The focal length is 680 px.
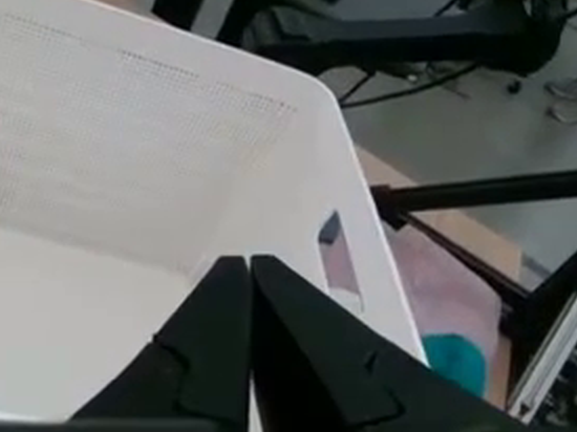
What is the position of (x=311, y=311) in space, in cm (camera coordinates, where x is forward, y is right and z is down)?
(8.6, 0.2, 1.2)

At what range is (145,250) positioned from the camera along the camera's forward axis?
0.57 metres

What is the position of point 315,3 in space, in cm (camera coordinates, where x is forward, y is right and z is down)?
(103.9, 4.0, -32.7)

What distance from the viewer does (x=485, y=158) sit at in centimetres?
328.7

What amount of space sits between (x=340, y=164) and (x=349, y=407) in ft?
1.27

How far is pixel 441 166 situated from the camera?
3.04 meters

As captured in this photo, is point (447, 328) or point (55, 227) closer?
point (55, 227)

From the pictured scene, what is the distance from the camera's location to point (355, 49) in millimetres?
732

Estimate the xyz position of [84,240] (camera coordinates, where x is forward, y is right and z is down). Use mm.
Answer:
(550, -170, 20)

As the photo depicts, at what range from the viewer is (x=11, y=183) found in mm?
502

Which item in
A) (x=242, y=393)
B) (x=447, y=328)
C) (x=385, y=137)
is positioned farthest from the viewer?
(x=385, y=137)

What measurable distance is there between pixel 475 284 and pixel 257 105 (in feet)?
1.10

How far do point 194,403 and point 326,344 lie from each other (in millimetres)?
19

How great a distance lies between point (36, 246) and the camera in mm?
535

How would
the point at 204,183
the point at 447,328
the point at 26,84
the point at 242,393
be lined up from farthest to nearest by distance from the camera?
the point at 447,328, the point at 204,183, the point at 26,84, the point at 242,393

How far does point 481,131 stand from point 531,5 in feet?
9.34

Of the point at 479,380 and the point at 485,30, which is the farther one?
the point at 485,30

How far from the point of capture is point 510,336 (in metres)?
0.76

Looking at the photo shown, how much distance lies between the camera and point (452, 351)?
584 millimetres

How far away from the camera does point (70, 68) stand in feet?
1.48

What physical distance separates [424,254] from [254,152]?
26.4 centimetres

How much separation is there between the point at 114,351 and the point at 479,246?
0.51 meters

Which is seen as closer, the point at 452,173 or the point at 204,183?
the point at 204,183
